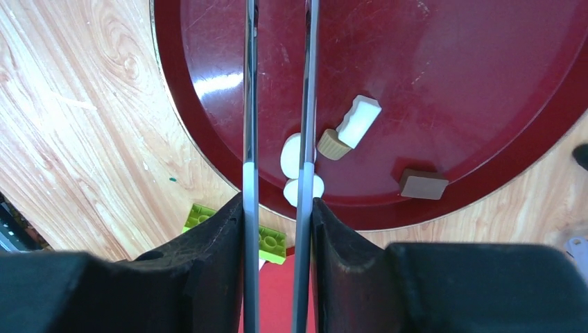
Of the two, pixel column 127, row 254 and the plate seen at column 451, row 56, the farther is pixel column 127, row 254.
